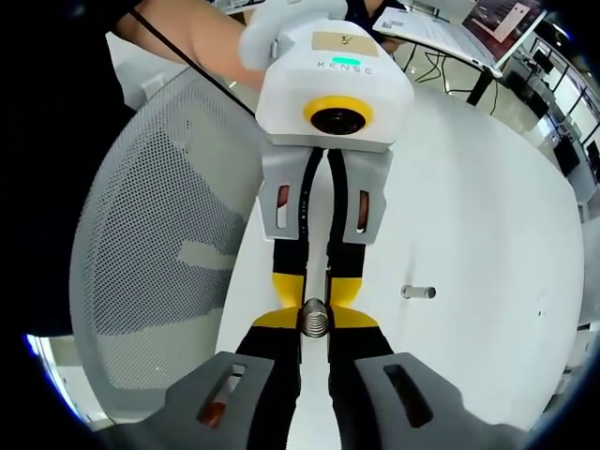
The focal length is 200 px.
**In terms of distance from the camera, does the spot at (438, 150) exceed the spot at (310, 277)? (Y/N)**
Y

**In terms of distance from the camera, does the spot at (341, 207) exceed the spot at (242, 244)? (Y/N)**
N

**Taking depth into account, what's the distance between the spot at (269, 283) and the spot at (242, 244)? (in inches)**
2.3in

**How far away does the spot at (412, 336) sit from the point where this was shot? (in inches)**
7.3in

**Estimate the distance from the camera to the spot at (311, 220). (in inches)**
9.5in

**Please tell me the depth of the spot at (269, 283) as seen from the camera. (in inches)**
8.6in

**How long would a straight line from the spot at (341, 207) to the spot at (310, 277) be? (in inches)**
4.6in

